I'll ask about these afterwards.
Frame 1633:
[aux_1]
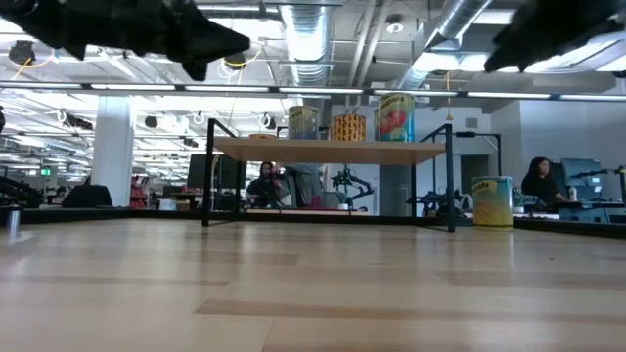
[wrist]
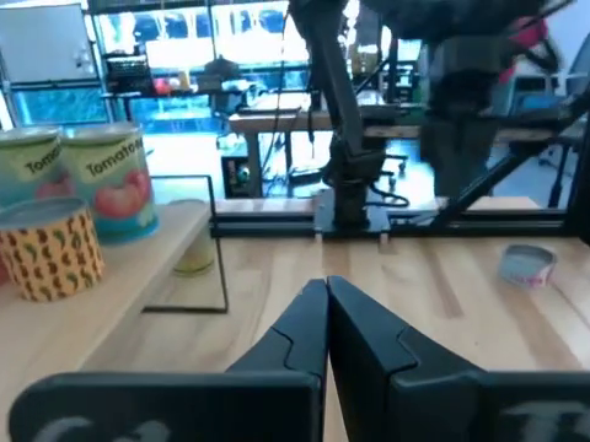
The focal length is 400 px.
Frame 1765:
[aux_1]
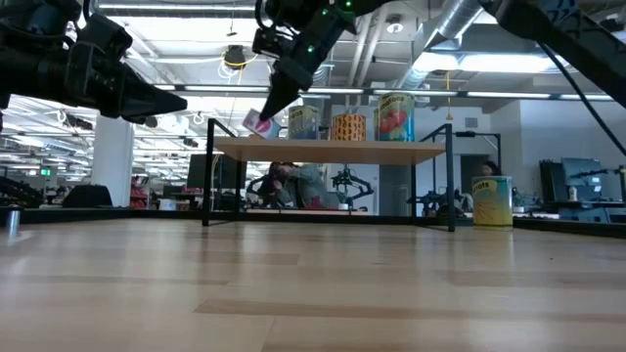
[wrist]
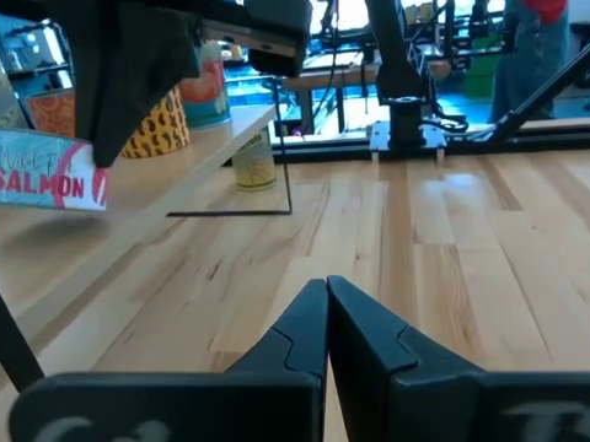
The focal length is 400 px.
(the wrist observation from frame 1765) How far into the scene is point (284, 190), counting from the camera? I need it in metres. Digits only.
0.62

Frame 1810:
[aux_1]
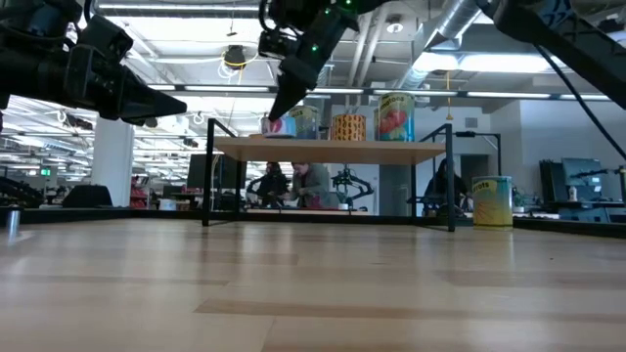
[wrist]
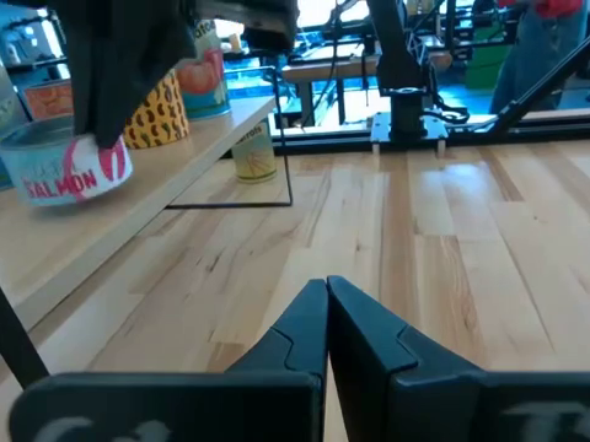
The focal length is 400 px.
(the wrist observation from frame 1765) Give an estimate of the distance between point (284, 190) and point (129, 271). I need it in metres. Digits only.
0.26

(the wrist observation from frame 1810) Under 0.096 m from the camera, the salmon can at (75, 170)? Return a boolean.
false

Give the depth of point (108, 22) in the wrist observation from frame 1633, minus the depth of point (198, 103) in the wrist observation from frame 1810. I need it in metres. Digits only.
3.07

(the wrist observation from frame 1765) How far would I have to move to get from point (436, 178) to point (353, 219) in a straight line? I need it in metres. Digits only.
0.17

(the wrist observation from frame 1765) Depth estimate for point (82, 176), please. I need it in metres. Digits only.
0.19

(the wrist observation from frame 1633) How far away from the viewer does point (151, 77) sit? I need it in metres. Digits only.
3.54

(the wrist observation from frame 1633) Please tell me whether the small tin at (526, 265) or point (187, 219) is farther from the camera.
small tin at (526, 265)

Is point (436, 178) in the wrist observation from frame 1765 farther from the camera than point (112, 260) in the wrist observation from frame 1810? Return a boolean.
true

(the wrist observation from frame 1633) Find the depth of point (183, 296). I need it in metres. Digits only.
0.53

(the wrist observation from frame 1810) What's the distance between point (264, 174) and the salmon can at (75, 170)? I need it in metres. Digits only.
0.44

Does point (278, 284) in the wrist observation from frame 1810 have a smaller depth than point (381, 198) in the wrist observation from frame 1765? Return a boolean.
true

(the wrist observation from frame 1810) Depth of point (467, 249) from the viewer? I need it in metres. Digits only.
0.40

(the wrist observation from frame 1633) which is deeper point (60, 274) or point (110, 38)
point (110, 38)

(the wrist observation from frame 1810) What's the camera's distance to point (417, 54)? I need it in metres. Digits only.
0.61

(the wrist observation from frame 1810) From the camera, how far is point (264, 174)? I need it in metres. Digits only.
0.64

